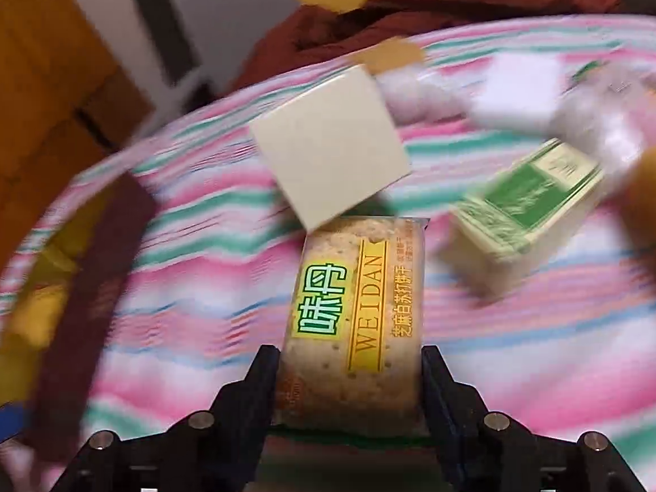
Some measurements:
[request] For a two-finger grasp, how wide is the tan packet located at (350, 362), in centimeters?
[reply] That'd be about 4.7 cm.
